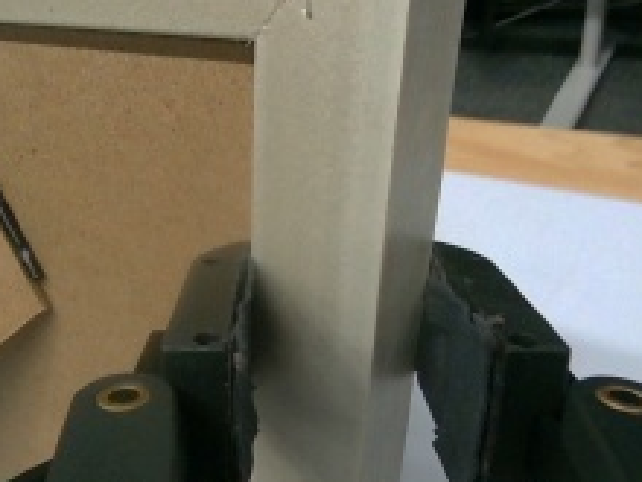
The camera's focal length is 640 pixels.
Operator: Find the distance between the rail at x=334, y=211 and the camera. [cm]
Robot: 8.5 cm.
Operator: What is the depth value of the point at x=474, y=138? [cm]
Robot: 40.6 cm.
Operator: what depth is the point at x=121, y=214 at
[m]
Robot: 0.134 m.
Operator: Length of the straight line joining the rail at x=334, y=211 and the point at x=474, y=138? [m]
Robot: 0.340 m.
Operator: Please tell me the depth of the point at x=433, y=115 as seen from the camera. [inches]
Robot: 3.5 in.
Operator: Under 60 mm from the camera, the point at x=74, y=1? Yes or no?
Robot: No.
